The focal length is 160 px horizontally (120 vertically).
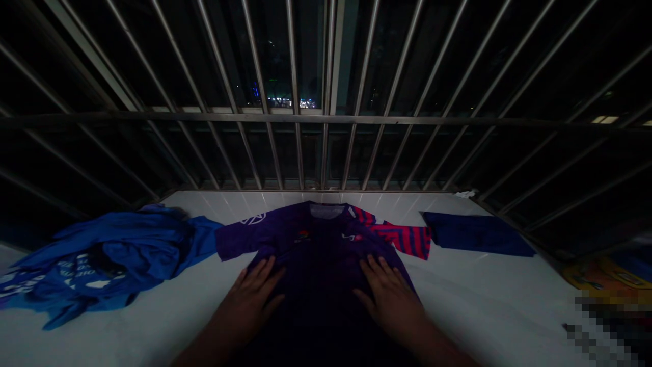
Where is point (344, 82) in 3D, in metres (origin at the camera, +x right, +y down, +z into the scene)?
(0.076, -0.414, 0.516)

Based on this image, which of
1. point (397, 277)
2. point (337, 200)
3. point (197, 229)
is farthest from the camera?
point (337, 200)

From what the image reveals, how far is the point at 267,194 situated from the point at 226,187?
0.206 m

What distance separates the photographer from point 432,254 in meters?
0.478

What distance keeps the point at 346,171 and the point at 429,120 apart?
0.378 metres

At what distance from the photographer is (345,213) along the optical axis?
63.6 centimetres

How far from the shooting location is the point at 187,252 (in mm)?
463

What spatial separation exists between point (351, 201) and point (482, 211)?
0.575m

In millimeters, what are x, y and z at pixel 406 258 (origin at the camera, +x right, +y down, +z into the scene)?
(250, 310, 462)

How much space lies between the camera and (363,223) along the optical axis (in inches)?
22.82

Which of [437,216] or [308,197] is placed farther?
[308,197]

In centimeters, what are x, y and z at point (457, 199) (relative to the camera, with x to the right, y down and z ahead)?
(66.7, 13.6, 77.6)

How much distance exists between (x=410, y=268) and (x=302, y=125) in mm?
675

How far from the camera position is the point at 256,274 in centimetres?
38.1

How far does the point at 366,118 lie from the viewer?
537 millimetres

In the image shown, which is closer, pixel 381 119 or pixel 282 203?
pixel 381 119

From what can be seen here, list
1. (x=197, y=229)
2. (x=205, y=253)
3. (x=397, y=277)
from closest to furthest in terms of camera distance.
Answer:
(x=397, y=277) → (x=205, y=253) → (x=197, y=229)

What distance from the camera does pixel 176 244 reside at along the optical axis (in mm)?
448

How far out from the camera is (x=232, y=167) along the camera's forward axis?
709 mm

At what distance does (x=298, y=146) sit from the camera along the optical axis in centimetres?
61.7

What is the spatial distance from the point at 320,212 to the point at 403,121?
1.752ft

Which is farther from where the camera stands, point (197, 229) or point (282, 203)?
point (282, 203)

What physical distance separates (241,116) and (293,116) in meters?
0.169
